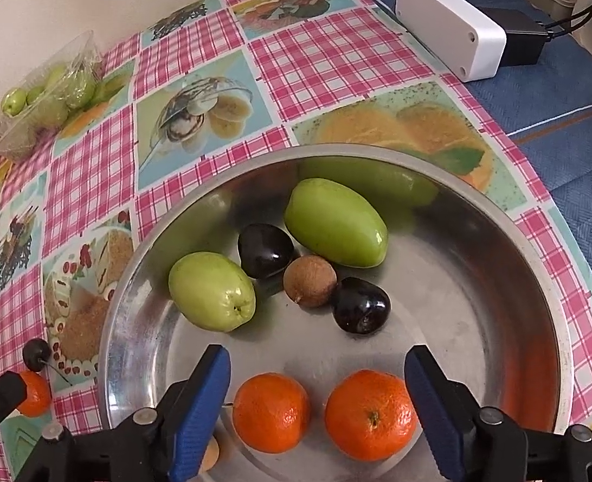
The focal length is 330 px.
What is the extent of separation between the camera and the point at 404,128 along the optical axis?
0.196m

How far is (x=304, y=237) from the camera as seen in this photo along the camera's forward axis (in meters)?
0.159

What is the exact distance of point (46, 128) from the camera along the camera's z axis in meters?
0.307

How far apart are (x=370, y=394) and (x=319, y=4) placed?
340mm

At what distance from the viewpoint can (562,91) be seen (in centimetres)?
18.3

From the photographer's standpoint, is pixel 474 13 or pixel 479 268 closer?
pixel 479 268

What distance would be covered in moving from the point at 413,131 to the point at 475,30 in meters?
0.088

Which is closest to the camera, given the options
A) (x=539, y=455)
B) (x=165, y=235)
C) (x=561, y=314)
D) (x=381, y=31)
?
(x=539, y=455)

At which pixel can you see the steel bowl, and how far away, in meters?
(506, 272), 0.130 meters

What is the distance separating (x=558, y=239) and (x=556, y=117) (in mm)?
105

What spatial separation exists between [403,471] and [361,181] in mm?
147

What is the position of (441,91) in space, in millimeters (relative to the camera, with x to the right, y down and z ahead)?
(101, -108, 203)

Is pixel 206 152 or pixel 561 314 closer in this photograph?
pixel 561 314

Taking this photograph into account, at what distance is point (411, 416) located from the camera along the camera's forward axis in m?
0.111

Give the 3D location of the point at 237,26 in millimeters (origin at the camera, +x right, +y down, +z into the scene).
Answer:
(-63, -224, 291)

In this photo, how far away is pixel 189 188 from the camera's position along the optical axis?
217 mm

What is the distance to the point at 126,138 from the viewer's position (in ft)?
0.859

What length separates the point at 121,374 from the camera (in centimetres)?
15.3
